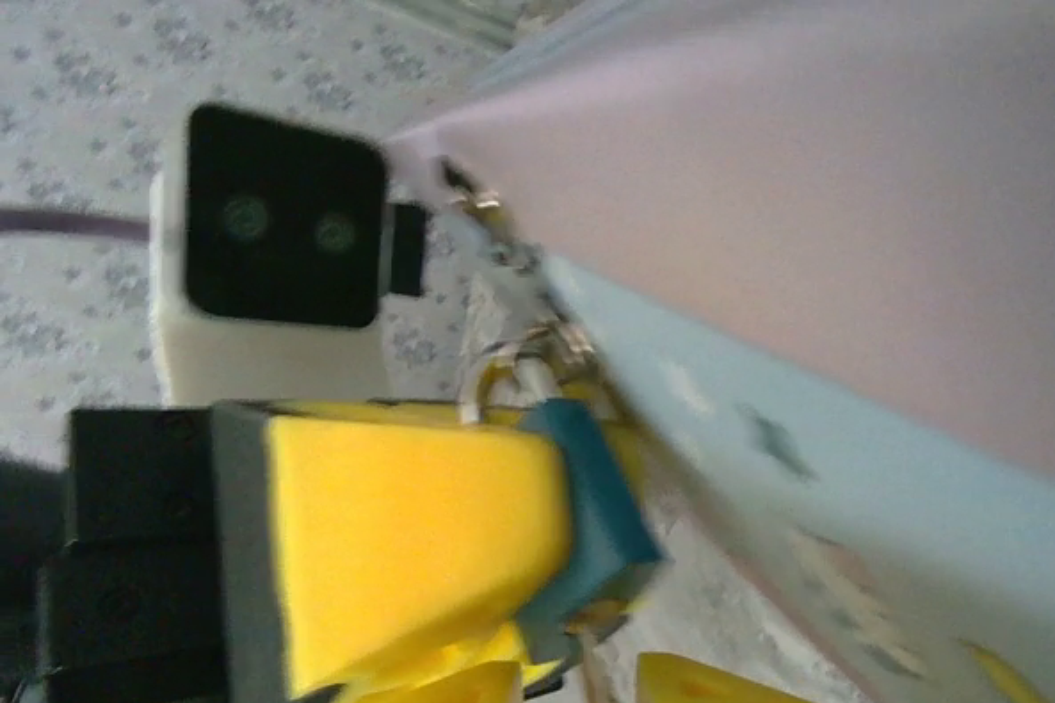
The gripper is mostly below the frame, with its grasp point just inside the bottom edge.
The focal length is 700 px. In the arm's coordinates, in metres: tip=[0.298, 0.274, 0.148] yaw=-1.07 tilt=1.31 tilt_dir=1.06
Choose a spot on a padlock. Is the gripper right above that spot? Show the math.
Padlock: at (584, 517)
Where the gripper would land: (579, 691)
Error right in the image ≈ 0.026 m
Error up in the image ≈ 0.013 m
Image right, in the arm's axes = (cos(yaw), sin(yaw)) = (cos(-1.07), sin(-1.07)) = (0.480, -0.877)
Image up, in the arm's axes = (-sin(yaw), cos(yaw)) = (0.877, 0.480)
Move = error right × image right + error up × image up = 0.026 × (0.480, -0.877) + 0.013 × (0.877, 0.480) = (0.024, -0.017) m
New position = tip + move = (0.298, 0.274) + (0.024, -0.017) = (0.322, 0.257) m
Distance to move = √(0.024² + (-0.017)²) = 0.029 m
Lined up (within 0.02 m)? 0.029 ≥ 0.02, so no
